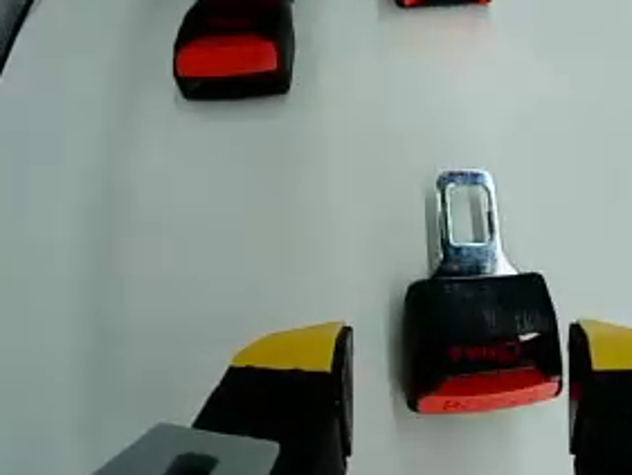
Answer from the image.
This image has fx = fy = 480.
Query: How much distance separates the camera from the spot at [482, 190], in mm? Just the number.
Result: 175
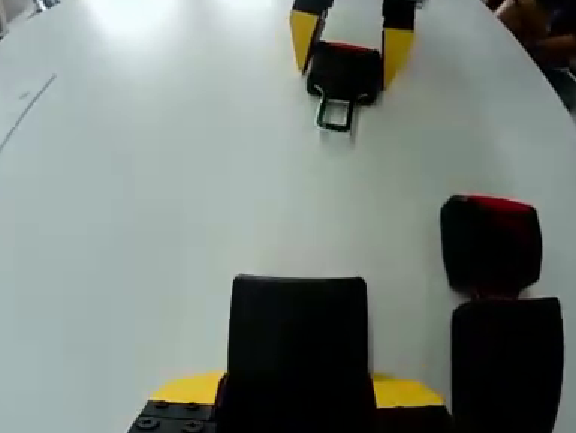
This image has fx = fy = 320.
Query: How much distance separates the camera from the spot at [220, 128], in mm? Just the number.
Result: 193
